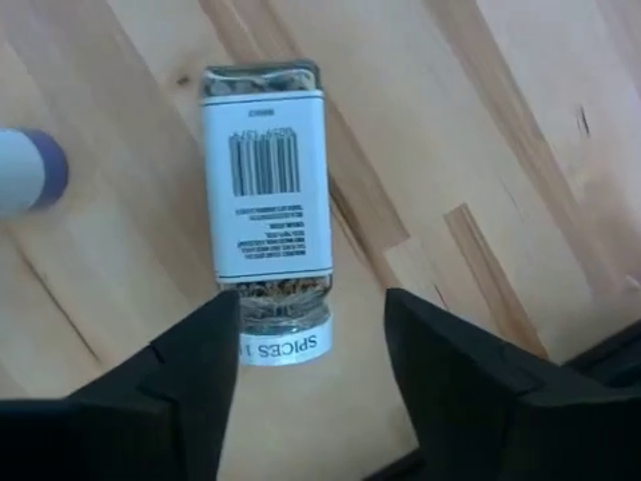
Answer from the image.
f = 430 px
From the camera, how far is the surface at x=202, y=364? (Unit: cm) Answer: 6.9 cm
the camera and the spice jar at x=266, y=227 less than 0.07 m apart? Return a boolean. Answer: false
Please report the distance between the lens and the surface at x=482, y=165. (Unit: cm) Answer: 20.1 cm
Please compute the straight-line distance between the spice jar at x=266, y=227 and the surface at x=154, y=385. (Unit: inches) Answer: 3.7 in
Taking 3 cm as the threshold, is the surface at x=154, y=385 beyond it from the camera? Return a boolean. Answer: true
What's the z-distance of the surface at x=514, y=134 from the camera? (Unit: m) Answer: 0.200 m
